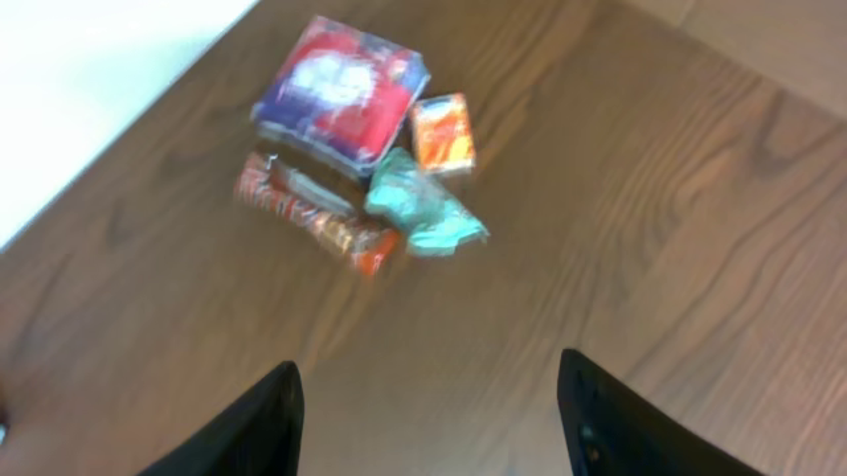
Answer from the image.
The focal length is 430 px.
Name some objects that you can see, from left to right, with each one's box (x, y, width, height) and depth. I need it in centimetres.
- red snack bar: [236, 153, 162, 122], 40.8 cm
- red blue snack bag: [253, 17, 177, 161], 40.8 cm
- teal candy wrapper: [365, 148, 123, 109], 38.9 cm
- small orange packet: [412, 94, 63, 79], 42.1 cm

